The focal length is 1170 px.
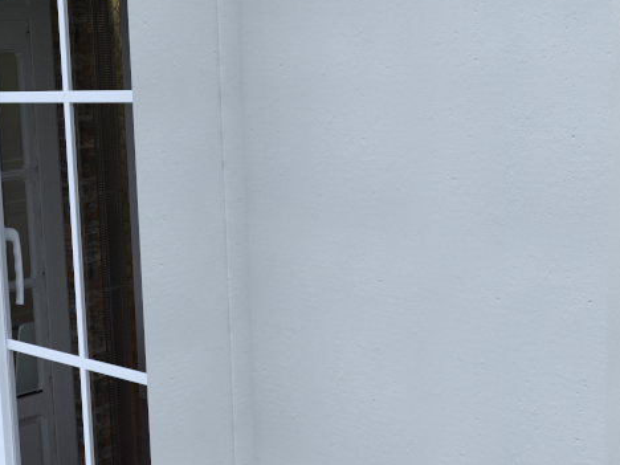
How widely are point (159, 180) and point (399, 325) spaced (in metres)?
0.47

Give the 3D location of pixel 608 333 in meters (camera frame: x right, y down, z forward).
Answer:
(0.42, 0.14, 1.73)

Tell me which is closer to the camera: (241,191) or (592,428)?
(592,428)

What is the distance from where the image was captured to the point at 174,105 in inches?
78.6

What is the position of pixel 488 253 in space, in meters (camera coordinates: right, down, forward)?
(0.27, 0.03, 1.83)

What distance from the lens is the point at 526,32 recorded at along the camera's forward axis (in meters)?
1.74

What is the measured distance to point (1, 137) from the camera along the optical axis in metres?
4.37

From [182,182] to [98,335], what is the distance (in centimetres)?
286

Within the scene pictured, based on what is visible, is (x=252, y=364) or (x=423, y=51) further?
(x=252, y=364)

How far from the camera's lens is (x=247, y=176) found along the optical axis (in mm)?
2143

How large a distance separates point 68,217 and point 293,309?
267 centimetres

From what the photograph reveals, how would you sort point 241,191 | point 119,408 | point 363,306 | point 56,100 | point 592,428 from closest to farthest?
point 592,428 < point 363,306 < point 241,191 < point 56,100 < point 119,408

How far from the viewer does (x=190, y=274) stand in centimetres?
206

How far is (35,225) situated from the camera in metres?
4.51

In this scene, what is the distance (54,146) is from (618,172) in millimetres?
3183

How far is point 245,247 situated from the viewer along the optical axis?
85.0 inches

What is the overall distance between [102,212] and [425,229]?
117 inches

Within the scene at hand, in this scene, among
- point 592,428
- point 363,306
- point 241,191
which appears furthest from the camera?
point 241,191

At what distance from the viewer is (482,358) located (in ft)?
6.11

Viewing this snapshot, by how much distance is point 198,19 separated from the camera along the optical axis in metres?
2.02

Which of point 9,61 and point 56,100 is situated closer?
point 56,100

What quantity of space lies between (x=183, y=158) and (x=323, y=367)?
17.5 inches

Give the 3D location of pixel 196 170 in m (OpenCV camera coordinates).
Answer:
(-0.20, -0.11, 2.05)
